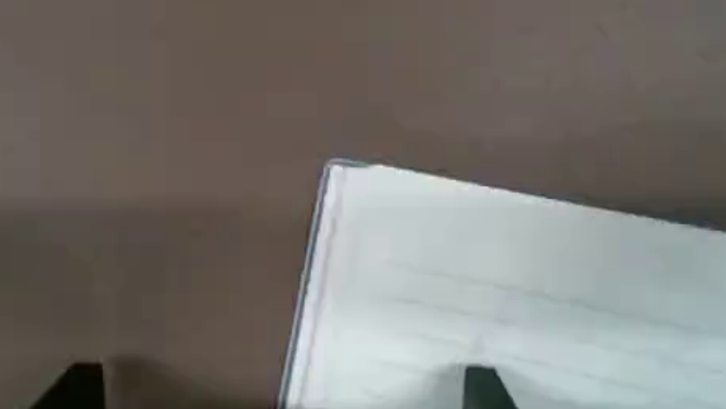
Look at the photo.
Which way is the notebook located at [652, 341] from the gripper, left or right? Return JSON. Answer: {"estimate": "right"}
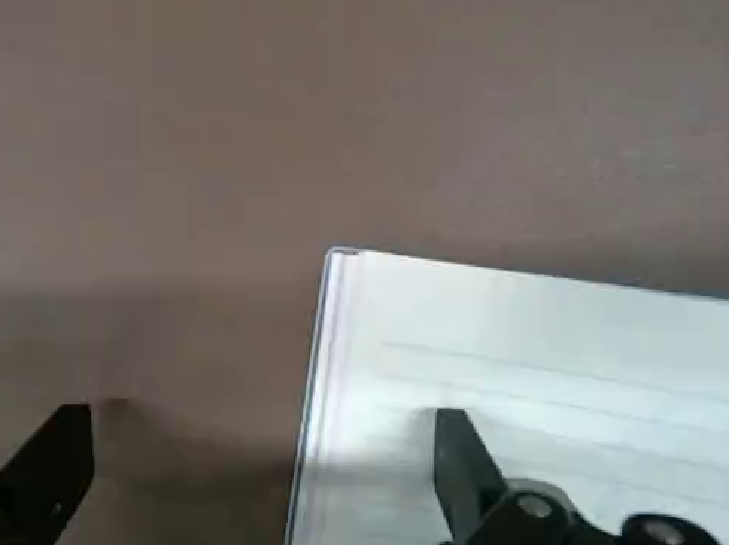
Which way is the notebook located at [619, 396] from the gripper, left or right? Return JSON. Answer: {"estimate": "right"}
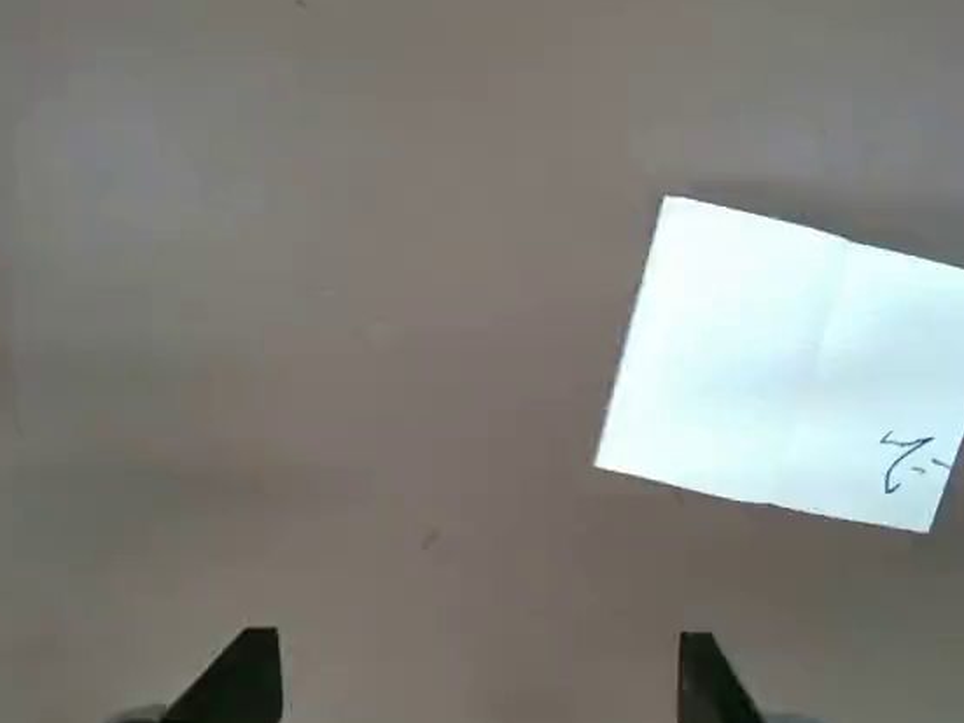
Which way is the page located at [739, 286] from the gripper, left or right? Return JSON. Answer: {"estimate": "right"}
